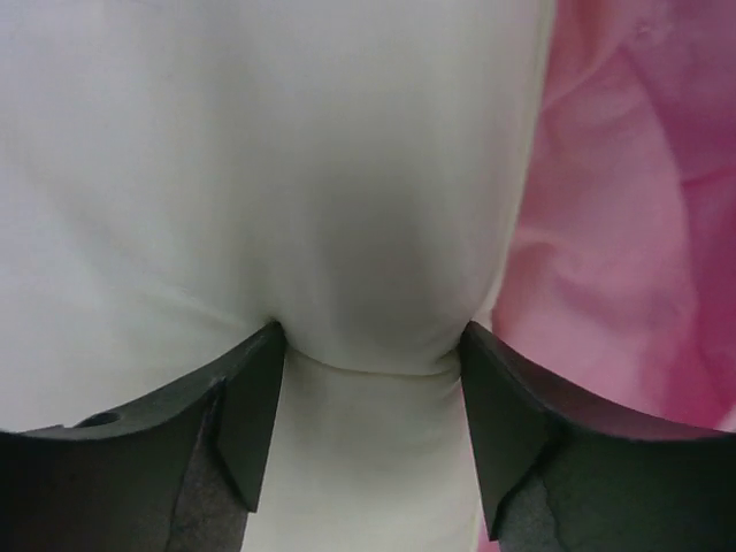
**Question:** Could you check which is nearer to the camera, pixel x=531, y=229 or pixel x=56, y=21? Answer in a sentence.
**Answer:** Of pixel x=531, y=229 and pixel x=56, y=21, the camera is closer to pixel x=56, y=21.

**Question:** Hey, which is nearer the camera, pixel x=298, y=323 or pixel x=214, y=489? Answer in a sentence.
**Answer:** Of pixel x=214, y=489 and pixel x=298, y=323, the one nearer the lens is pixel x=214, y=489.

**Question:** At what distance from the camera does pixel x=483, y=98 appear, in inches? Tell me briefly.
**Answer:** The camera's distance to pixel x=483, y=98 comes out to 4.8 inches.

**Question:** What is the distance between the camera and pixel x=84, y=343, in inches? Answer in a sentence.
**Answer:** From where the picture was taken, pixel x=84, y=343 is about 5.8 inches away.

**Question:** Estimate the distance that separates pixel x=531, y=229 and pixel x=84, y=343. [inches] Answer in a sentence.
**Answer:** The direct distance between pixel x=531, y=229 and pixel x=84, y=343 works out to 6.1 inches.

**Question:** Pixel x=151, y=130 is how far from the camera, in inches? Tell me briefly.
**Answer:** Looking through the camera, pixel x=151, y=130 is about 4.9 inches away.

